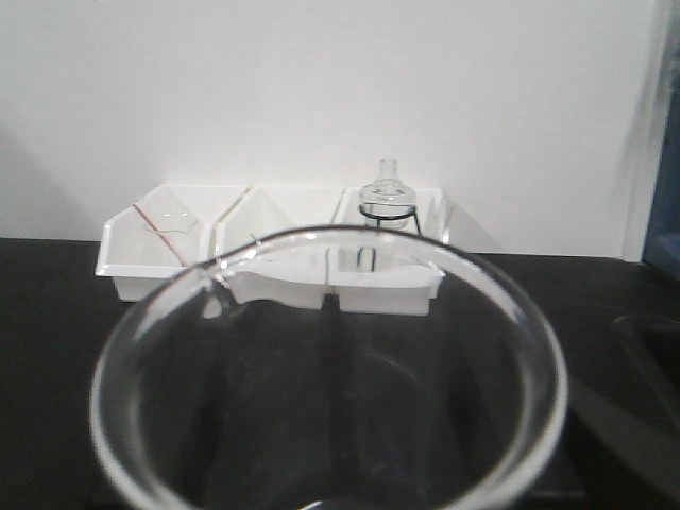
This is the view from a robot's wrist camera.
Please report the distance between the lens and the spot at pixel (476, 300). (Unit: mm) Maybe 123 mm.
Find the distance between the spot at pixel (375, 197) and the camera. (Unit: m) The camera is 0.723 m from the spot at pixel (375, 197).
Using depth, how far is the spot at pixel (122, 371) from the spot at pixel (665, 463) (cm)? About 9.7 cm apart.
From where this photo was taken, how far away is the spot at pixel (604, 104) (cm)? Somewhere near 78.7 cm.
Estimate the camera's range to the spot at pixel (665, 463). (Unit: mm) Roughly 77 mm.
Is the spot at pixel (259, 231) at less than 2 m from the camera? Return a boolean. true
